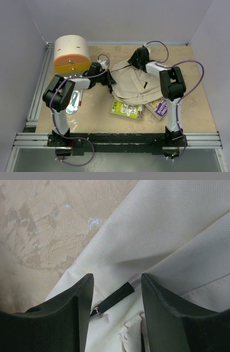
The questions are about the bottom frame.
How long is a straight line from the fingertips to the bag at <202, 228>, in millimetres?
77
